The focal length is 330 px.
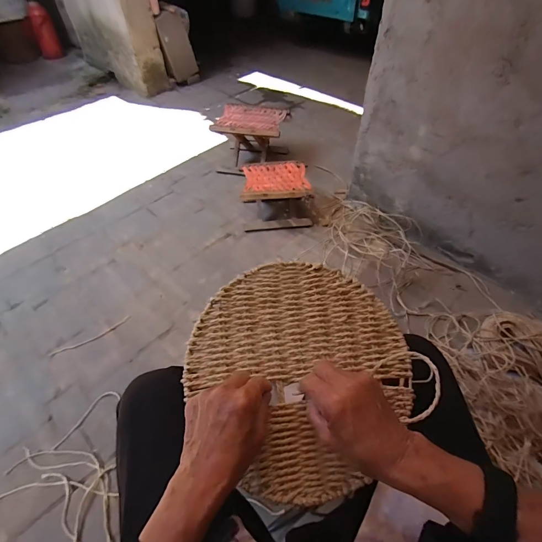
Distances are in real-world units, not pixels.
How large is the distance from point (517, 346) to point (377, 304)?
77.4cm

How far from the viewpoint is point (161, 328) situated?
3.728ft

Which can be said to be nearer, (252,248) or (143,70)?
(252,248)

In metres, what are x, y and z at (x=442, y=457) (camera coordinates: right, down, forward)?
(0.156, 0.170, 0.300)

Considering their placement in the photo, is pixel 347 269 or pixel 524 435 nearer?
pixel 524 435

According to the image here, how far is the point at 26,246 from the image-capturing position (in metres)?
1.33

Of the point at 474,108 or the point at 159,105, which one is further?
the point at 159,105

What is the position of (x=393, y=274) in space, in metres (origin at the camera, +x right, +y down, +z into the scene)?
(0.449, 0.011, 1.211)

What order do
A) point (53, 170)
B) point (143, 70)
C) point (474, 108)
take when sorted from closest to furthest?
point (474, 108) < point (53, 170) < point (143, 70)

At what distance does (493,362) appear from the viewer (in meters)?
0.93

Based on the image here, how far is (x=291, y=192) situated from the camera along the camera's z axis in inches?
49.47

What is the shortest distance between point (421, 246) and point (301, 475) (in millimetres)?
1142

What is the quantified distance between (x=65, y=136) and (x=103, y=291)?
147.6 cm

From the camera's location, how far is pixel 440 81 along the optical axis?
37.96 inches

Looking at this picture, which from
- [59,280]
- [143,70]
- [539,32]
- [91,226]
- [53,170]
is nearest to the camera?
[539,32]

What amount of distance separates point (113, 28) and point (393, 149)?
2.14 meters

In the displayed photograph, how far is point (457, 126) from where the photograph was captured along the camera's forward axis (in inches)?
39.60

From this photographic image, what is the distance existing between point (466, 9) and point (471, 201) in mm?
531

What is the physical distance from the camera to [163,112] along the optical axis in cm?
222.7

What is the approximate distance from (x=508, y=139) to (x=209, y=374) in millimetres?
1051

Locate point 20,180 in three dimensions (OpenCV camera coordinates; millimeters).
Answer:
(-1390, -503, 1828)

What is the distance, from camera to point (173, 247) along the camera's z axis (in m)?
1.30

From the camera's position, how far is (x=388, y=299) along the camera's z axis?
1092mm
